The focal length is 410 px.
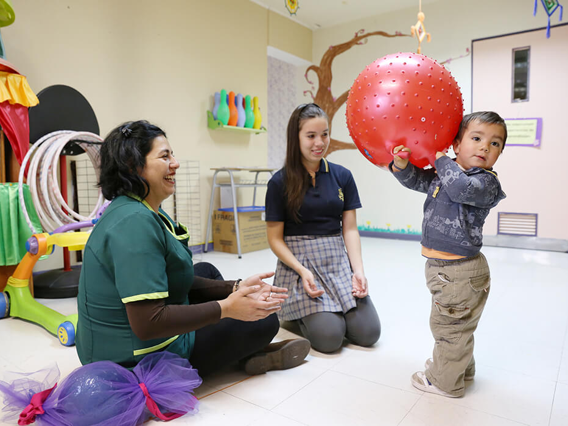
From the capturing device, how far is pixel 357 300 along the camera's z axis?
73.6 inches

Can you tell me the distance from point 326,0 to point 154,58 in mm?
2276

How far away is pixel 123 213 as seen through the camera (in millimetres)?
1061

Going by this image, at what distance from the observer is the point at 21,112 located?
220 cm

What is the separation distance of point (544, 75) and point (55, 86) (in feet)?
14.4

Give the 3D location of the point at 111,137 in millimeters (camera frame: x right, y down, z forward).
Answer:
(-495, -217, 1161)

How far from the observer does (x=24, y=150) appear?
2.24 m

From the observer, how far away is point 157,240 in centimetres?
106

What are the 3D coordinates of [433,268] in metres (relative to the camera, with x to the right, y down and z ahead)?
(0.50, 0.19, 1.37)

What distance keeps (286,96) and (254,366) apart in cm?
495

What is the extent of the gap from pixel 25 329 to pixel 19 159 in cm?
93

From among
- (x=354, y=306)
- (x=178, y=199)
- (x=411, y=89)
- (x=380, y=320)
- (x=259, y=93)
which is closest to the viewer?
(x=411, y=89)

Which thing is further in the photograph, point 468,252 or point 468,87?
point 468,87

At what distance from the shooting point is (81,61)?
3.10 m

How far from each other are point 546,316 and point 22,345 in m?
2.60

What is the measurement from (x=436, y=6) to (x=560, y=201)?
2.56 meters

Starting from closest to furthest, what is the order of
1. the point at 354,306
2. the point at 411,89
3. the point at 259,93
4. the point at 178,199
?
the point at 411,89 < the point at 354,306 < the point at 178,199 < the point at 259,93

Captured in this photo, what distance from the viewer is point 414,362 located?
65.0 inches

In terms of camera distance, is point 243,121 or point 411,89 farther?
point 243,121

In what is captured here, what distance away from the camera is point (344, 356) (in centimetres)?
170

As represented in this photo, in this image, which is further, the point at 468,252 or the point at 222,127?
the point at 222,127

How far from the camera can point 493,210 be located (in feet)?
14.6

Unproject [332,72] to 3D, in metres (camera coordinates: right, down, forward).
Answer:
(0.65, -1.91, 5.57)
